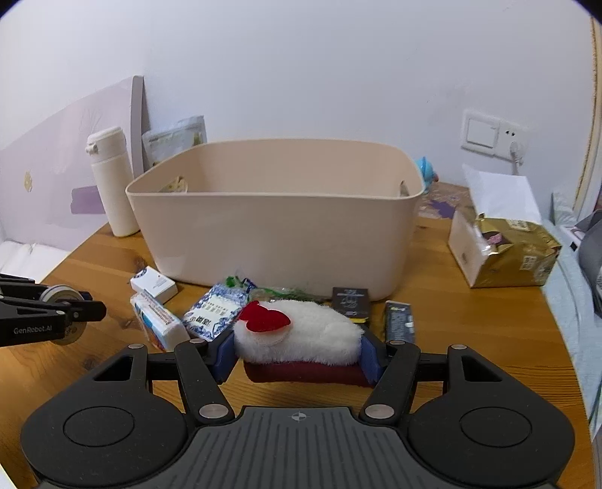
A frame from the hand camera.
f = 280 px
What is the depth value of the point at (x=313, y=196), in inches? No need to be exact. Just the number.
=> 8
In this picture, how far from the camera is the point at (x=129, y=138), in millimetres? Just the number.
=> 580
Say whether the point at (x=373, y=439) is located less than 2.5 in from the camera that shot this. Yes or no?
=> Yes.
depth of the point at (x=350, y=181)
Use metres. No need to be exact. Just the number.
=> 0.38
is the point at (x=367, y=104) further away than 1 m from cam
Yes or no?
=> No.
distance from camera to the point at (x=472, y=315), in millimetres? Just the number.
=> 253
